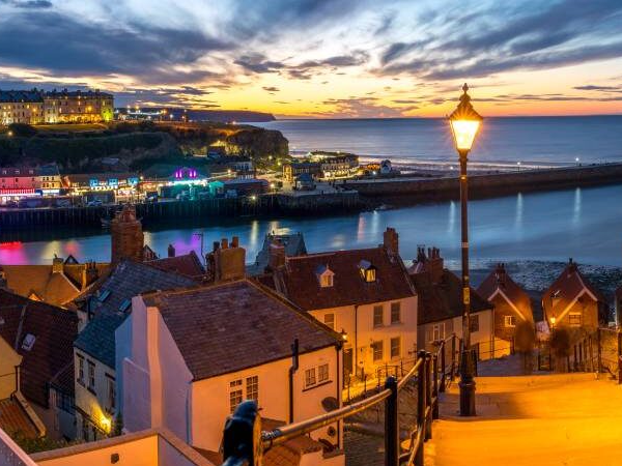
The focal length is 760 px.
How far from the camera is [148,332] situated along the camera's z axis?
616 inches

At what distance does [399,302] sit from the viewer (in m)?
27.8

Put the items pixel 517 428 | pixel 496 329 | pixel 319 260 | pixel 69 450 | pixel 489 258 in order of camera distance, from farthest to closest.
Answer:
pixel 489 258 > pixel 496 329 > pixel 319 260 > pixel 517 428 > pixel 69 450

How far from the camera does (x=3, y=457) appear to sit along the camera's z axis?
6448mm

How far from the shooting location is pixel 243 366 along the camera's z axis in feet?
52.8

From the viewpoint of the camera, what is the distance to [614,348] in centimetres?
2193

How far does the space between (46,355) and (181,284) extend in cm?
534

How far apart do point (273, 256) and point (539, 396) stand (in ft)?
53.2

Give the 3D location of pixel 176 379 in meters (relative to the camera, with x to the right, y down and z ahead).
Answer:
(-2.75, 3.00, 15.48)

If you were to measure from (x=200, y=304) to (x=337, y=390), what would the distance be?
4400mm

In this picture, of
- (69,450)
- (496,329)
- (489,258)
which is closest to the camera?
(69,450)

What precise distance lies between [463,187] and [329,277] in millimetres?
16530

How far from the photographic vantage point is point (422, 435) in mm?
6114

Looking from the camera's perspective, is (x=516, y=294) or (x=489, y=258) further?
(x=489, y=258)

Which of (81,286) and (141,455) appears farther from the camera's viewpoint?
(81,286)

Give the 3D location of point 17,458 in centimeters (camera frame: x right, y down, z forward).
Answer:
(-235, 180, 605)

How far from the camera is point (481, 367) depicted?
25032 millimetres

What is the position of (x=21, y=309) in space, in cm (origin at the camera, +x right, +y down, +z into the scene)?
(-898, 236, 2348)

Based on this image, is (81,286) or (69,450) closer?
(69,450)

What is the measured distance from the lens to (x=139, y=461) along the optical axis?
7851 mm

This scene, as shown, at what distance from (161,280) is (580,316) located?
65.3ft

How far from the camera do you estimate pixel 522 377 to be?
52.1 ft

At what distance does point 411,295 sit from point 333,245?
1893 inches
